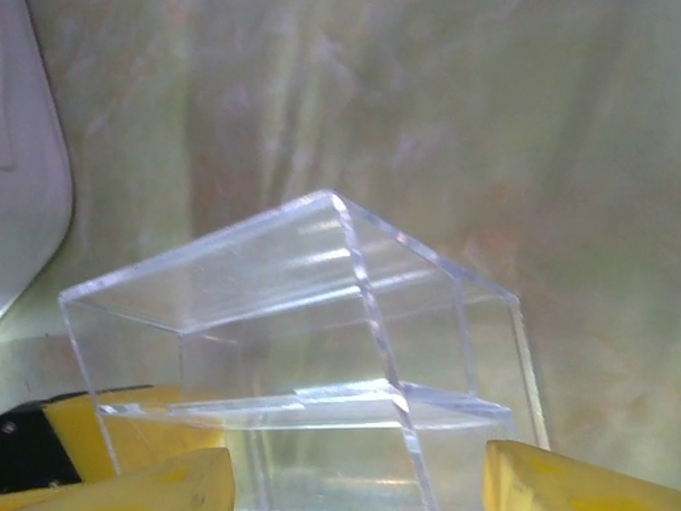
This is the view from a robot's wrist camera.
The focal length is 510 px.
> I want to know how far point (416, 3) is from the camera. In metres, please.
0.14 m
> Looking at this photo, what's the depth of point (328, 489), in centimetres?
17 cm
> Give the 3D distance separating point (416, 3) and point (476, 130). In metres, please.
0.04 m
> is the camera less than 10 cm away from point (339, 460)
No
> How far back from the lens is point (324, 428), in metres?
0.17 m
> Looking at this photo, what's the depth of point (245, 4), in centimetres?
19 cm
